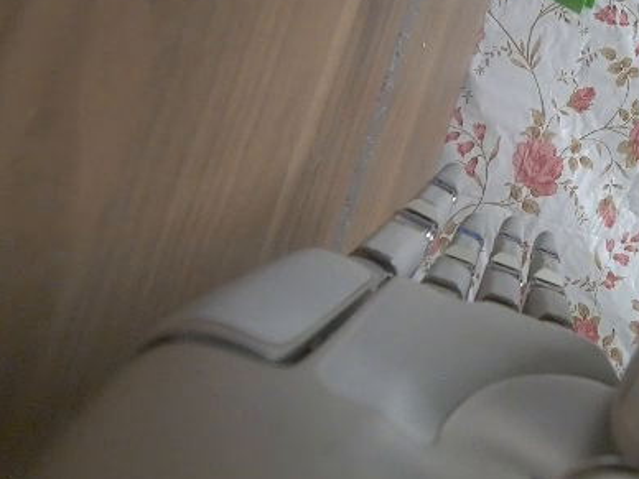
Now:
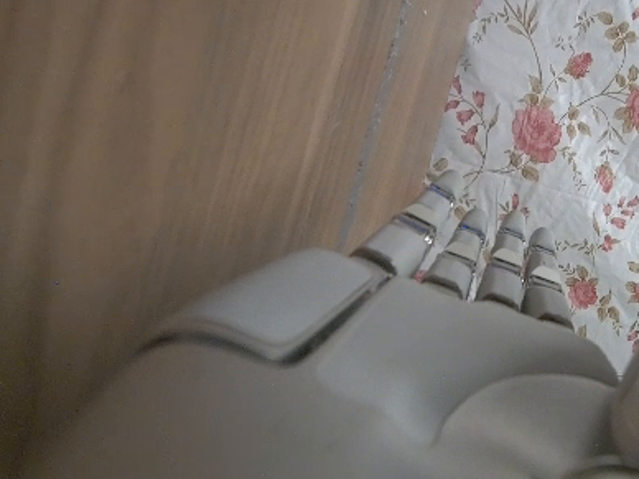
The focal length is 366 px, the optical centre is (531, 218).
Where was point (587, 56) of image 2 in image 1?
[589, 90]
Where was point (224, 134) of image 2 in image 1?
[177, 174]
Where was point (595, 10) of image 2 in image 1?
[598, 46]
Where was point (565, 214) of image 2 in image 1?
[567, 250]
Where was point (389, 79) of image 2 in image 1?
[383, 112]
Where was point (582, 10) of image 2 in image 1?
[585, 45]
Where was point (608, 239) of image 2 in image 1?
[611, 276]
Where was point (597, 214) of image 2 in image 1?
[599, 250]
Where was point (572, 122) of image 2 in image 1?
[574, 155]
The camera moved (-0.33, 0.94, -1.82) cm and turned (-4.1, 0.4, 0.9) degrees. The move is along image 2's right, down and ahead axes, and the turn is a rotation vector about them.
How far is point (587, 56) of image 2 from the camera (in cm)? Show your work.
In image 1: (589, 90)
Lens distortion: small, but non-square pixels can throw off triangulation
Depth ≈ 57.3 cm
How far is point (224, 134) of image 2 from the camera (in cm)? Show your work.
In image 1: (177, 174)
Lens distortion: small
With the camera's turn undone = (177, 174) rotated by (4.1, -0.4, -0.9) degrees = (167, 152)
Shift in x = 167 − 224 = -57 px
Pixels from centre = 167 − 531 = -364 px
Depth = (focal length × move right − pixels from centre × move ahead) ÷ shift = (366 × (-0.33) − (-364) × (-1.82)) ÷ (-57) = (-120.78 − 662.48) ÷ (-57) = -783.26 ÷ (-57) = 13.7 cm
